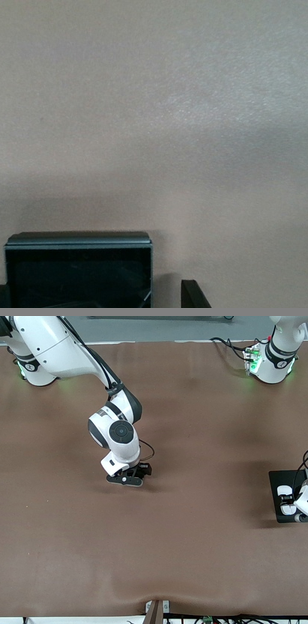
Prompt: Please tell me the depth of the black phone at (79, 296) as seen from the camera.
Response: Approx. 14 centimetres.

